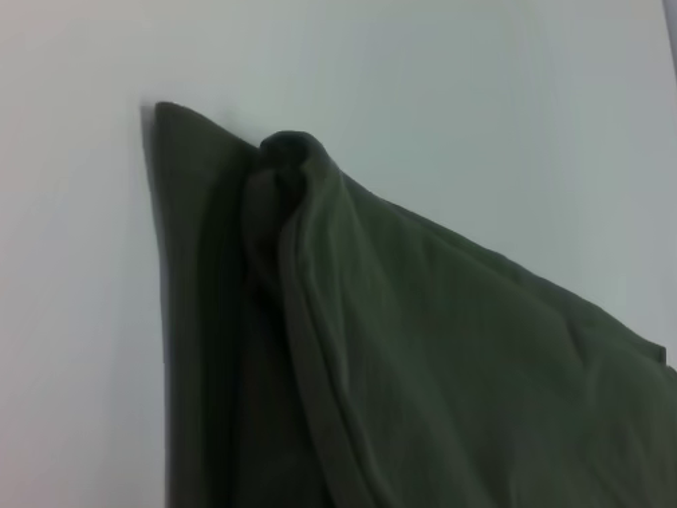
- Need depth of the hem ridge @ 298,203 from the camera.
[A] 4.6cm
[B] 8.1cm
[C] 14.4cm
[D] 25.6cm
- D
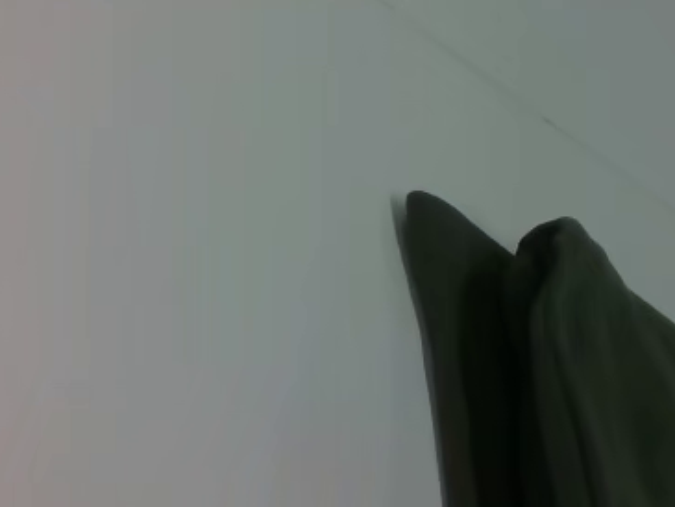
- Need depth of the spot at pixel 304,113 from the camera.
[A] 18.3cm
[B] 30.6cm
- B
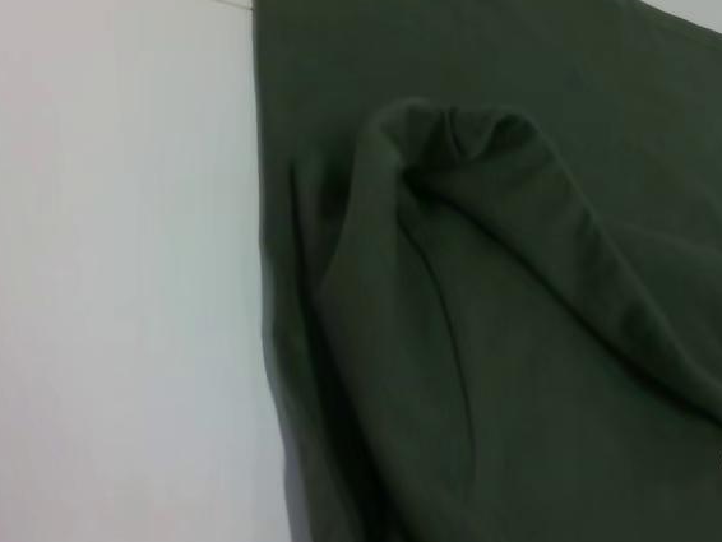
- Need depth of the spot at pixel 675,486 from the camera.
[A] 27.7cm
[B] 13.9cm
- A
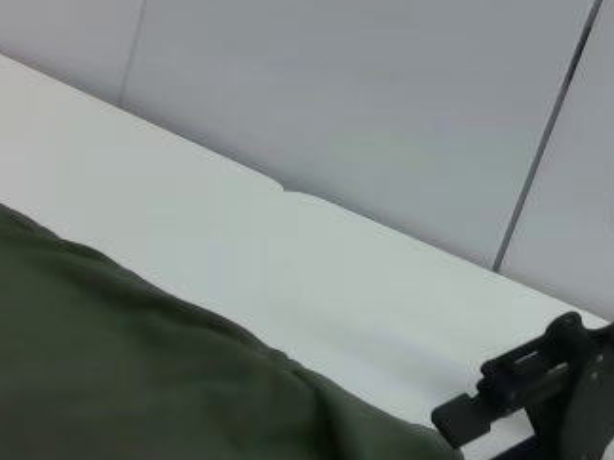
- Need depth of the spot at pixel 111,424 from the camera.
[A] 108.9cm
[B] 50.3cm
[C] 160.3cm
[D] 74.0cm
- B
